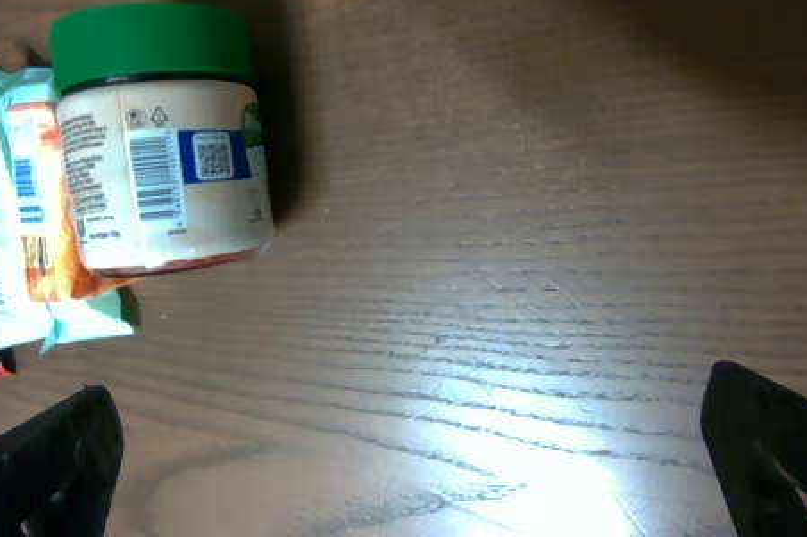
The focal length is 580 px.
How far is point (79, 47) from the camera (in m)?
0.179
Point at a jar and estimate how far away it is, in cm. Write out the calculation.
Position in the image: (154, 75)
Edge pixels: (142, 4), (180, 267)
Size in pixels = √((180 - 142)² + (267 - 4)²) = 266 px
True size ≈ 8.3 cm
Depth = focal length × true size / size in pixels = 580 × 8.3 / 266 = 18.1 cm
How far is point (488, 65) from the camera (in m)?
0.197
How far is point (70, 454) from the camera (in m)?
0.082
